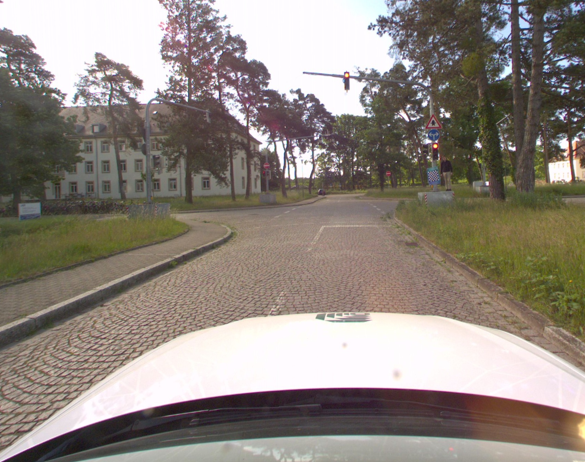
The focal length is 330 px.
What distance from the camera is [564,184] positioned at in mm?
28200

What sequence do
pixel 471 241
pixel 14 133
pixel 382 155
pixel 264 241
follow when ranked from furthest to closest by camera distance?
pixel 382 155 > pixel 14 133 > pixel 264 241 > pixel 471 241

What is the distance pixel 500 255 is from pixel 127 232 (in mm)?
9908

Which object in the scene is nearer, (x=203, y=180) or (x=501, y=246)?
(x=501, y=246)

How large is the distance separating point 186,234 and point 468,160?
4121 centimetres

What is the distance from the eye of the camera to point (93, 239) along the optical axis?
32.7ft

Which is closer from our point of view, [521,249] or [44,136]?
[521,249]

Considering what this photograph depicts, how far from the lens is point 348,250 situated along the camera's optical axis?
7.91 metres

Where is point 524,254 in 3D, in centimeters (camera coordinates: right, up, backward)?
(370, -39, -490)

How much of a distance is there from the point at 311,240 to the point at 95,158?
2515 inches

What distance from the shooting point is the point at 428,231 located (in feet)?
30.7

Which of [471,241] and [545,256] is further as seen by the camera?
[471,241]

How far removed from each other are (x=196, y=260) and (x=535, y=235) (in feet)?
23.5

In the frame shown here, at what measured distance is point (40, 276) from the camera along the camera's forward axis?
683 centimetres

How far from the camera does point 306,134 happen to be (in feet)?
124

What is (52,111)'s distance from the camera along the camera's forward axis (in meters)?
30.7

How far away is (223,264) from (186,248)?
236 cm

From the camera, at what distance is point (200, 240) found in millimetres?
11099

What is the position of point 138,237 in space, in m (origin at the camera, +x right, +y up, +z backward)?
(-4.48, -0.14, -10.78)

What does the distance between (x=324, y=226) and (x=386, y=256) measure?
5987 millimetres

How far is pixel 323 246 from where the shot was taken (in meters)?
8.70

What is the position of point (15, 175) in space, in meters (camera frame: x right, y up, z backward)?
(-23.82, 5.07, -32.34)

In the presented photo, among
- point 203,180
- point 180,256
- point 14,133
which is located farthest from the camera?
point 203,180
